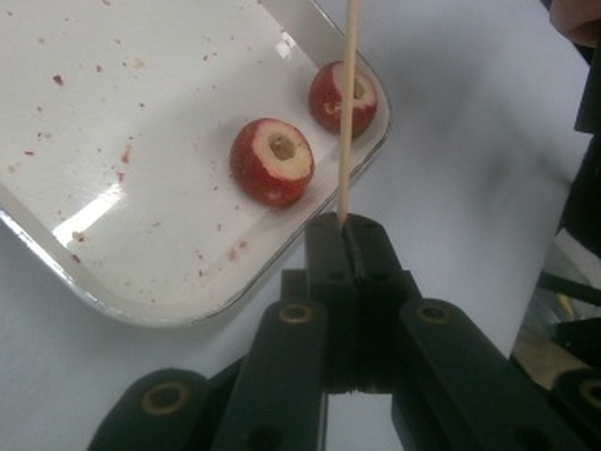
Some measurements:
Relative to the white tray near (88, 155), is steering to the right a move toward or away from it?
away from

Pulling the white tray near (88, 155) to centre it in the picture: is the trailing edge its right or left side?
left

